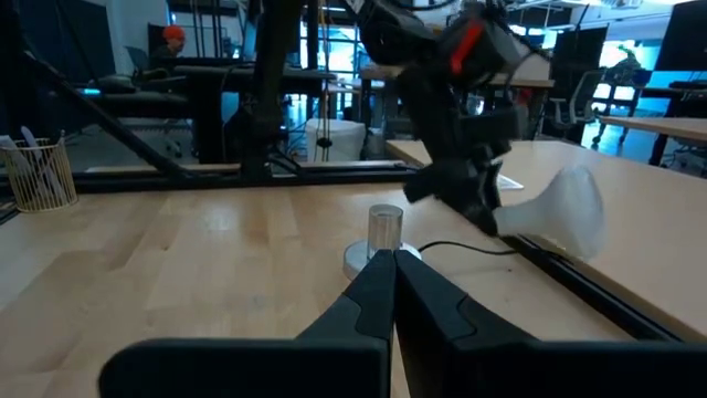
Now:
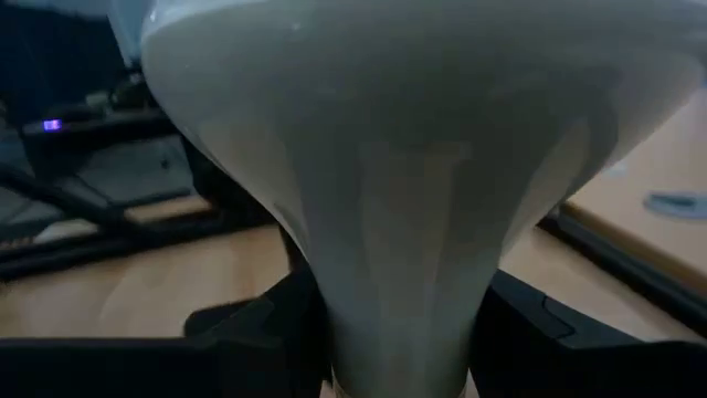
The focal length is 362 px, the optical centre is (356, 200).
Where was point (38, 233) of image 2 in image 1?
[86, 170]
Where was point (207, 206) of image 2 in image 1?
[225, 168]
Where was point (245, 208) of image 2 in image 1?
[257, 171]
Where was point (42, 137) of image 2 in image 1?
[83, 100]
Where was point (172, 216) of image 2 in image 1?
[199, 170]
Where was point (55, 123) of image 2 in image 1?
[96, 92]
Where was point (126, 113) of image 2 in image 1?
[154, 93]
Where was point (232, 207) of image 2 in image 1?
[247, 169]
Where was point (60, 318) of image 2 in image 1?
[127, 217]
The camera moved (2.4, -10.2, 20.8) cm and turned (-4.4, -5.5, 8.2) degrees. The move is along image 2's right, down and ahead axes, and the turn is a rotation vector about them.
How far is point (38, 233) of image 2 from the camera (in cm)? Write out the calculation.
Same point in image 1: (86, 170)
Lens distortion: small
Without the rotation = (86, 170) rotated by (4.4, 5.5, -8.2) degrees = (132, 179)
Disparity in x = 132 - 38 = 94 px
Pixels from centre = 132 - 356 = -224 px
Depth = (focal length * move right - pixels from centre * move ahead) / disparity = (362 * 2.4 - (-224) * 20.8) / 94 = (868.8 - (-4659.2)) / 94 = 5528 / 94 = 58.8 cm
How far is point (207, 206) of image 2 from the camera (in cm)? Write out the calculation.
Same point in image 1: (225, 168)
Lens distortion: small
Without the rotation = (225, 168) rotated by (4.4, 5.5, -8.2) degrees = (257, 157)
Disparity in x = 257 - 207 = 50 px
Pixels from centre = 257 - 356 = -99 px
Depth = (focal length * move right - pixels from centre * move ahead) / disparity = (362 * 2.4 - (-99) * 20.8) / 50 = (868.8 - (-2059.2)) / 50 = 2928 / 50 = 58.6 cm
